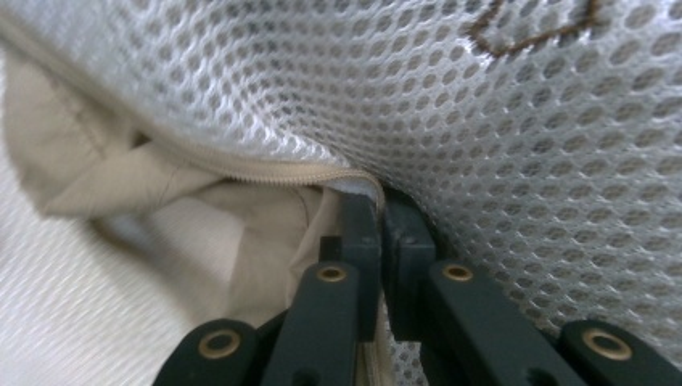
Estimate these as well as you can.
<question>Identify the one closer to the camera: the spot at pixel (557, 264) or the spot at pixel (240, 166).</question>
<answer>spot at pixel (557, 264)</answer>
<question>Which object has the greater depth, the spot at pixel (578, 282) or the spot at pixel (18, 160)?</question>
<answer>spot at pixel (18, 160)</answer>
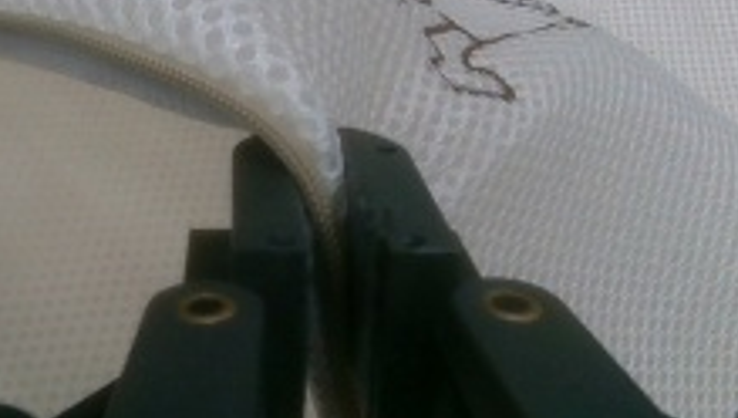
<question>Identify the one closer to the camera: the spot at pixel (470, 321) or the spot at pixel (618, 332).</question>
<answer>spot at pixel (470, 321)</answer>
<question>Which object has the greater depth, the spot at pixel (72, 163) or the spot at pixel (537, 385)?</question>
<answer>spot at pixel (72, 163)</answer>
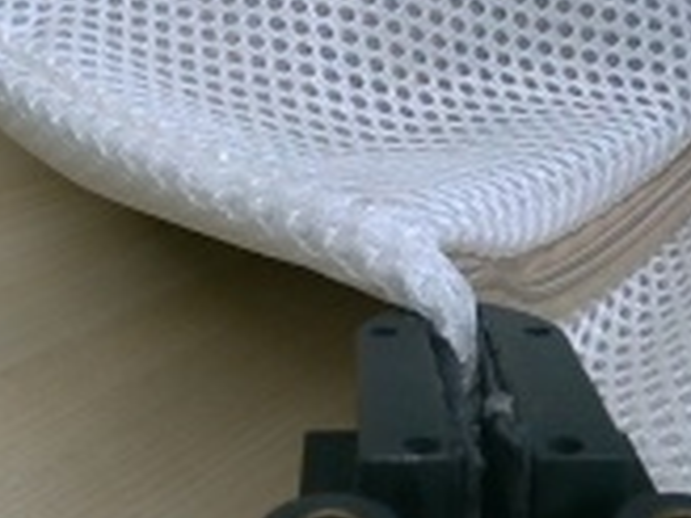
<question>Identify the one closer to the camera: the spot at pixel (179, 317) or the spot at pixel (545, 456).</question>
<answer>spot at pixel (545, 456)</answer>
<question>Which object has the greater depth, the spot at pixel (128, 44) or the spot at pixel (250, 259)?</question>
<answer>spot at pixel (250, 259)</answer>
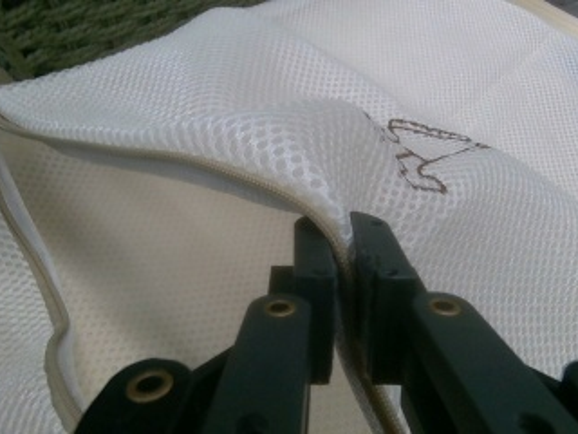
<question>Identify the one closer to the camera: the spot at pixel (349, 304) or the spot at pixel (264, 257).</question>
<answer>spot at pixel (349, 304)</answer>
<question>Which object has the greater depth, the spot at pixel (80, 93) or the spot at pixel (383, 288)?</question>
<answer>spot at pixel (80, 93)</answer>
